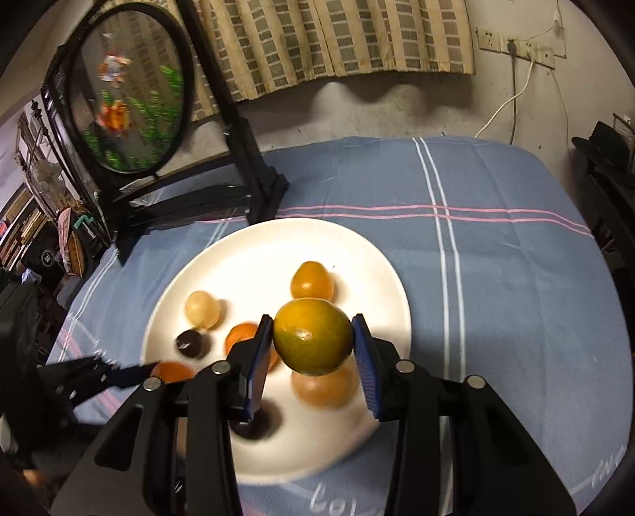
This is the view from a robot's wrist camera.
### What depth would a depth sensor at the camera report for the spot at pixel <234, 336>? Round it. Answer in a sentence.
That's 0.18 m.

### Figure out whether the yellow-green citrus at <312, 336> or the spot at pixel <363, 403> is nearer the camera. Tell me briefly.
The yellow-green citrus at <312, 336>.

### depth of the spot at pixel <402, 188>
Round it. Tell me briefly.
About 0.28 m from the camera.

